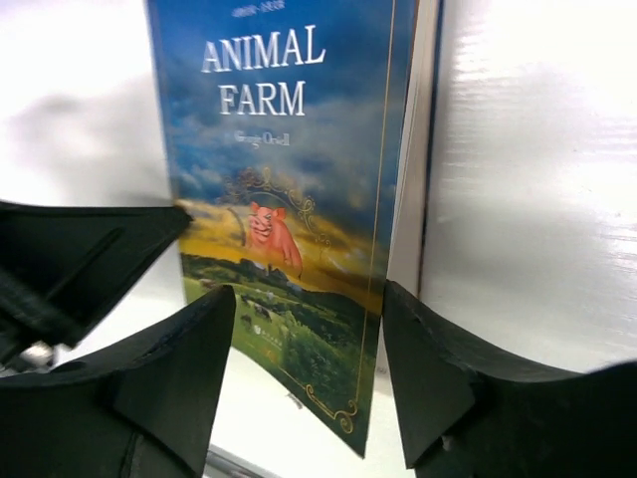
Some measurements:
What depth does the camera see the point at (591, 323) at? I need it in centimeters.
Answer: 13.9 centimeters from the camera.
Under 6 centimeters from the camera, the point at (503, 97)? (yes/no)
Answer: no
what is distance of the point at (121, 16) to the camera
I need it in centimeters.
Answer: It's roughly 20.8 centimeters from the lens.
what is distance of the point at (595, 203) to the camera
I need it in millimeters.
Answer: That's 128 millimeters.
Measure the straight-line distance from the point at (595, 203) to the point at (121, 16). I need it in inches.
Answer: That's roughly 9.4 inches.
